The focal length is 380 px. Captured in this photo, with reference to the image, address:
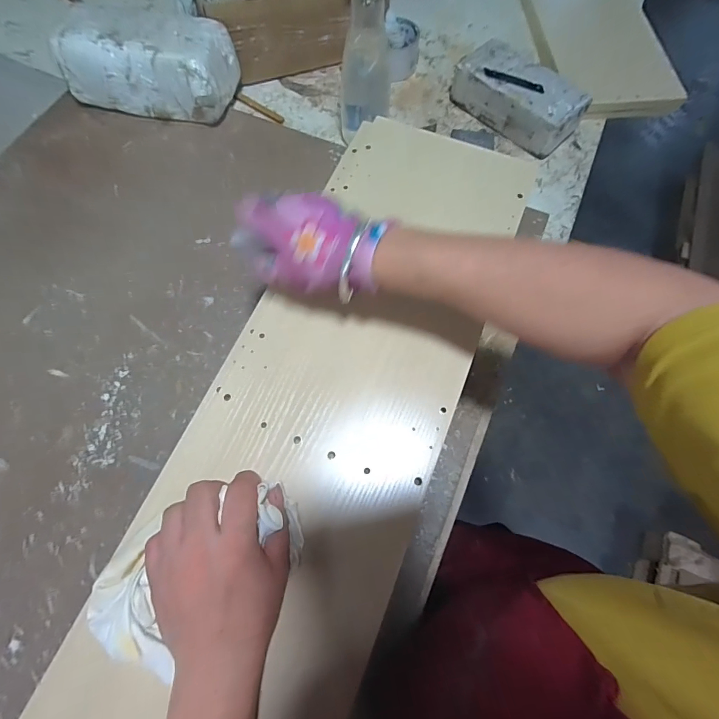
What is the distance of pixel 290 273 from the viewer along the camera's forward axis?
30.6cm

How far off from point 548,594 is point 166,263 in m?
0.575

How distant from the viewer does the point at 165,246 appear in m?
0.557

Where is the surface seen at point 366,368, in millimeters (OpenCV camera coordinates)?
(6, 8, 344)

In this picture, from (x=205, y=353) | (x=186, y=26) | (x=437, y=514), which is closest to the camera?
(x=437, y=514)

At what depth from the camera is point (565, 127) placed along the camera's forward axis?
59.7 cm

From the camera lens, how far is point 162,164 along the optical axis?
0.617m

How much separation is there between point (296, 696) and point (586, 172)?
784mm

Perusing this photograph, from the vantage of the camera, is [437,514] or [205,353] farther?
[205,353]

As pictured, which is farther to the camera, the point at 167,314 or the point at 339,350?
the point at 167,314

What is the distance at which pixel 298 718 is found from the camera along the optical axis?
258mm

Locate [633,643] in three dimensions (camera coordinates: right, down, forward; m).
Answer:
(0.128, 0.133, 0.178)

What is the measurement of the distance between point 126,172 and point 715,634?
0.804 metres

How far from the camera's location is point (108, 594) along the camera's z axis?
0.261 m

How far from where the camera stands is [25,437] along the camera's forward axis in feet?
1.499

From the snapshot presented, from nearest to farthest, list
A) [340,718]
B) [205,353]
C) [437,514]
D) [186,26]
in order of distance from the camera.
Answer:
[340,718], [437,514], [205,353], [186,26]

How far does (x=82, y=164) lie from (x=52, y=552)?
0.565m

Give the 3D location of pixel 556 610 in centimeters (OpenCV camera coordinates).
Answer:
(11.6, 14.7, 22.2)

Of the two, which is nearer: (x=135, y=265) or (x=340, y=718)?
(x=340, y=718)

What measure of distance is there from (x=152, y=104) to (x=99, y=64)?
7.7 centimetres

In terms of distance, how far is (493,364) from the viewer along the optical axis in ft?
1.603

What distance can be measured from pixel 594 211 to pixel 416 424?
1.937 meters

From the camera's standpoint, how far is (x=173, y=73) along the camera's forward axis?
56.7cm
